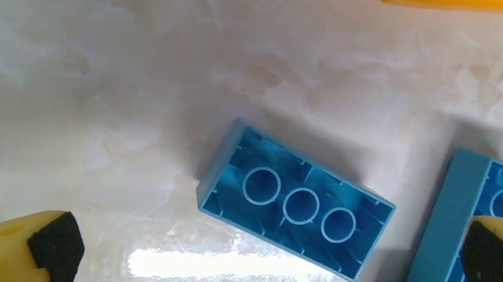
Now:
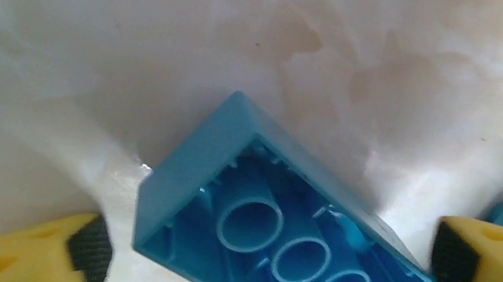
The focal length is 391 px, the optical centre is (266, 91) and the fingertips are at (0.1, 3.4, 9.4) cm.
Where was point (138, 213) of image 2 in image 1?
[197, 199]
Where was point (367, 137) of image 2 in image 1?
[333, 131]
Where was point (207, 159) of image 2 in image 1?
[228, 153]
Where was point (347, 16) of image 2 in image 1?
[289, 60]
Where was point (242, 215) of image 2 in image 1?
[257, 185]
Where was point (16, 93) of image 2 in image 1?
[119, 150]
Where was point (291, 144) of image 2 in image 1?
[280, 141]
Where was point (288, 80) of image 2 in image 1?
[268, 106]
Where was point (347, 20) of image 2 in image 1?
[290, 62]
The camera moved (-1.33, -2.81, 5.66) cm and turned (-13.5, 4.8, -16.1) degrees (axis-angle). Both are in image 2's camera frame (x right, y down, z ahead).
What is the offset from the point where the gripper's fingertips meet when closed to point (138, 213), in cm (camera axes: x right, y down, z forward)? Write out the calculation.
In image 1: (197, 199)
Lens distortion: small
Without the rotation = (197, 199) rotated by (13.5, -4.8, 16.1) degrees = (151, 79)
Parallax in y = 79 - 213 = -134 px
Pixels from centre = 79 - 91 = -12 px
Depth = (focal length * move down - pixels from centre * move ahead) / parallax = (391 * (-2.81) - (-12) * 5.66) / (-134) = (-1098.71 - (-67.92)) / (-134) = -1030.79 / (-134) = 7.7 cm
Right of the camera = (x - centre x) * depth / focal length = (138 - 266) * 7.7 / 391 = -2.5 cm
Down from the camera = (y - centre y) * depth / focal length = (213 - 91) * 7.7 / 391 = 2.4 cm
From the fingertips = (right, down, depth) - fingertips = (-2.5, 2.4, 7.7) - (0.1, 3.4, 9.4) = (-2.6, -1.0, -1.7) cm
Would closing now pinch that exact spot? maybe
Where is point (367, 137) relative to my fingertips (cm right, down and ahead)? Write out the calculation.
In image 1: (333, 131)
Lens distortion: small
Without the rotation = (333, 131) rotated by (13.5, -4.8, 16.1) degrees = (299, 52)
Parallax in y = 52 - 137 = -85 px
Pixels from centre = 52 - 91 = -39 px
Depth = (focal length * move down - pixels from centre * move ahead) / parallax = (391 * (-2.81) - (-39) * 5.66) / (-85) = (-1098.71 - (-220.74)) / (-85) = -877.97 / (-85) = 10.3 cm
Right of the camera = (x - centre x) * depth / focal length = (367 - 266) * 10.3 / 391 = 2.7 cm
Down from the camera = (y - centre y) * depth / focal length = (137 - 91) * 10.3 / 391 = 1.2 cm
From the fingertips = (right, down, depth) - fingertips = (2.7, 1.2, 10.3) - (0.1, 3.4, 9.4) = (2.6, -2.2, 0.9) cm
Would closing now pinch that exact spot? no
